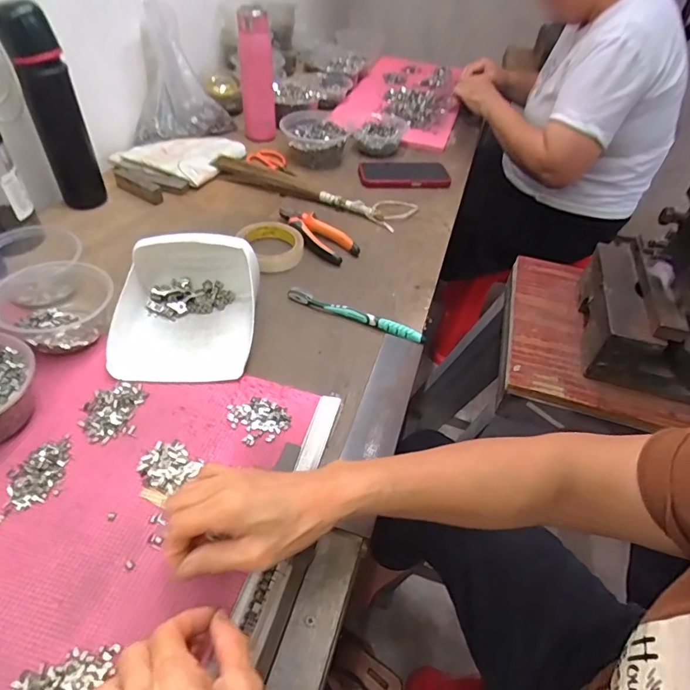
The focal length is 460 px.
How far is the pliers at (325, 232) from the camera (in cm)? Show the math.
Edges: (279, 210), (357, 257)
Physical size across the view ≈ 13.8 cm
Apparent size = √((357 - 279)² + (257 - 210)²) = 91 px
Distance from the camera = focal length · physical size / apparent size = 460 · 13.8 / 91 = 69.8 cm
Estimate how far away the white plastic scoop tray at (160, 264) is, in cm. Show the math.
Edges: (114, 310), (255, 309)
Physical size across the view ≈ 16.1 cm
Apparent size = √((255 - 114)² + (310 - 309)²) = 141 px
Distance from the camera = focal length · physical size / apparent size = 460 · 16.1 / 141 = 52.5 cm
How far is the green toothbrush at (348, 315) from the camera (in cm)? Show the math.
Edges: (287, 292), (425, 339)
Physical size across the view ≈ 18.6 cm
Apparent size = √((425 - 287)² + (339 - 292)²) = 146 px
Distance from the camera = focal length · physical size / apparent size = 460 · 18.6 / 146 = 58.6 cm
